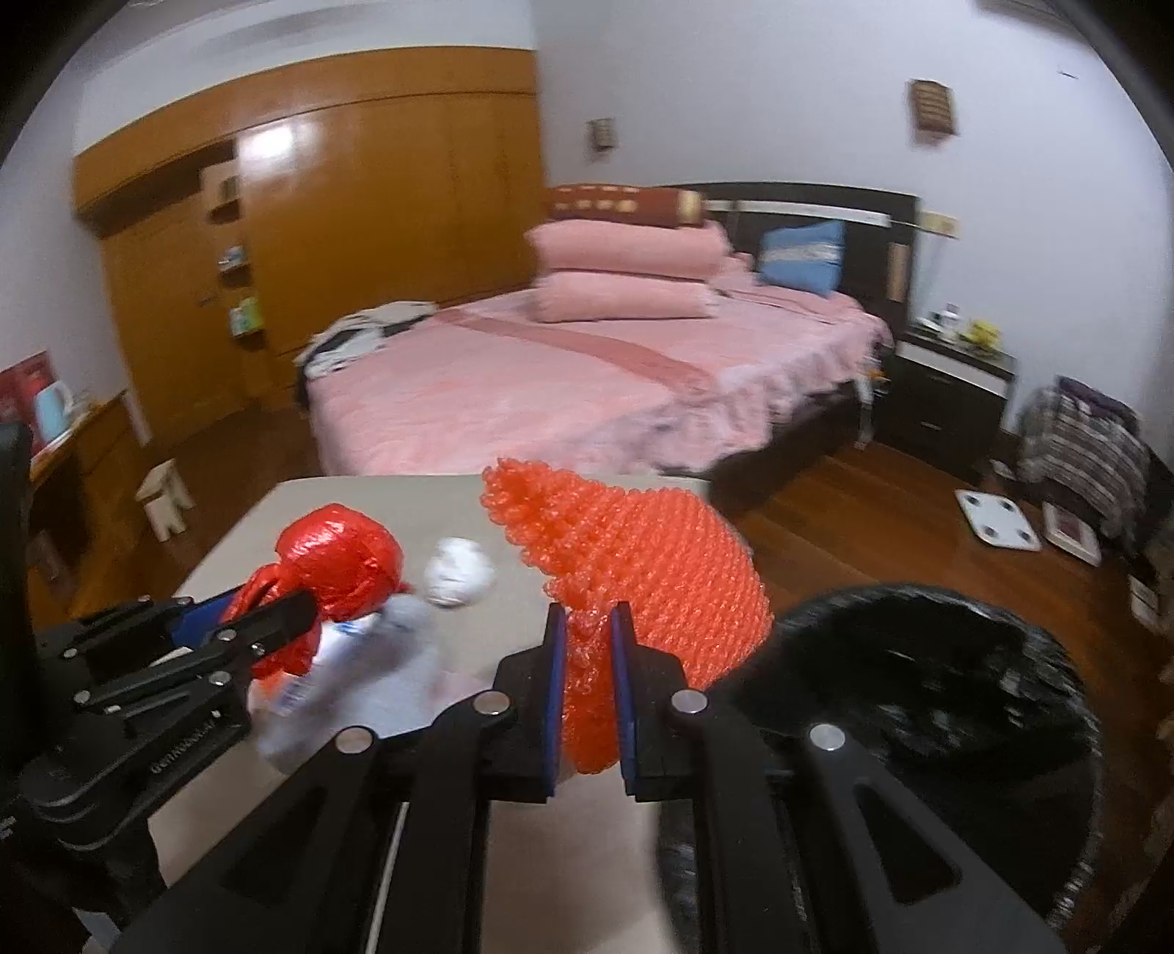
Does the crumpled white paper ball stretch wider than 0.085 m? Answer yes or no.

No.

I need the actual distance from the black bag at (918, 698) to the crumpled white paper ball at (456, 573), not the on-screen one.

0.417 m.

